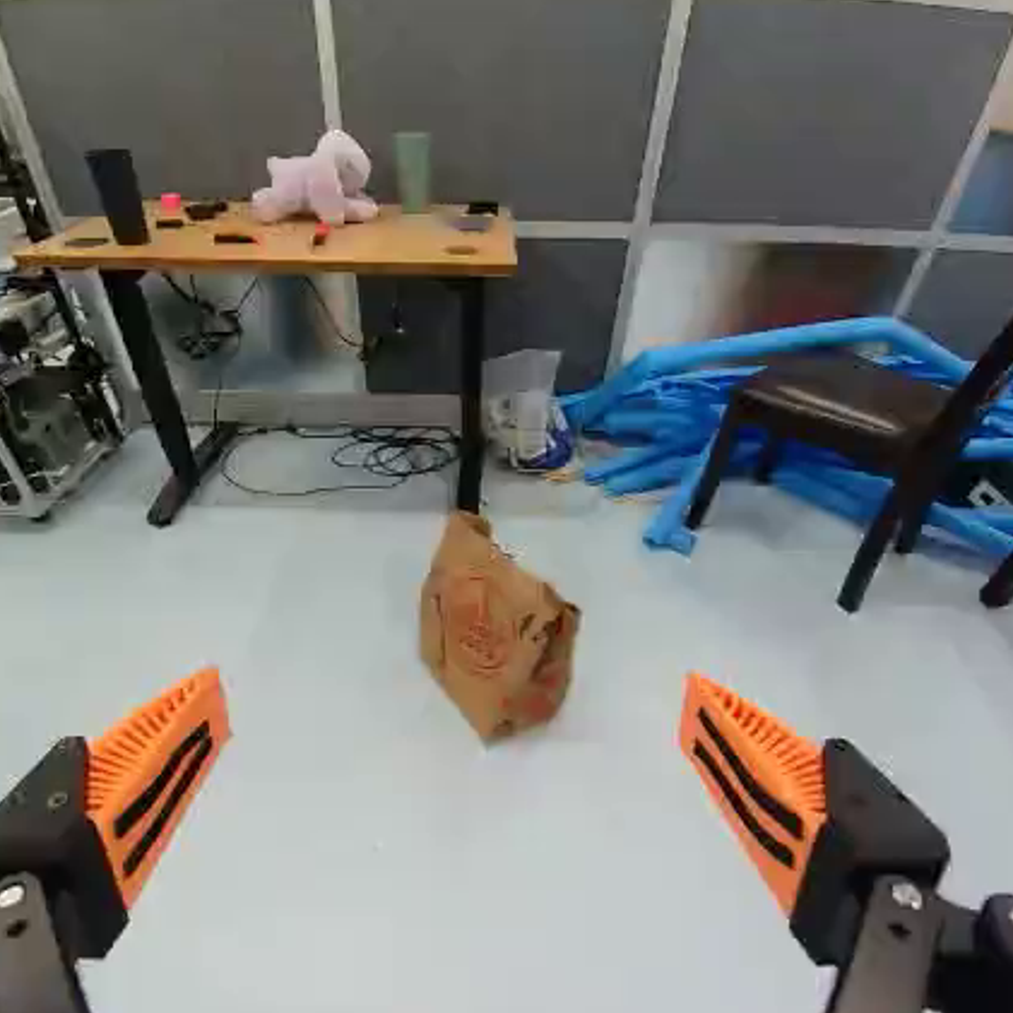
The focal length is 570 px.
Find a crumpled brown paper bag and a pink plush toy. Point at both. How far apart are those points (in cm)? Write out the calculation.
Crumpled brown paper bag: at (496, 629), depth ≈ 108.5 cm
Pink plush toy: at (318, 176), depth ≈ 130.5 cm
Gap in the image plane ≈ 108.5 cm
Depth gap = 130.5 - 108.5 = 22.0 cm
Distance = √(gap in the image plane² + depth gap²) = √(108.5² + 22.0²) = 110.7 cm
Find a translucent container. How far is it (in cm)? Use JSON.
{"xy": [520, 410], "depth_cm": 173.5}
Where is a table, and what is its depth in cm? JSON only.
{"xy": [263, 251], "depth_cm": 119.7}
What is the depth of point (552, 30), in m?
1.343
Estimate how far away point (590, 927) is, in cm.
88.9
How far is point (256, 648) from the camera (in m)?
1.312
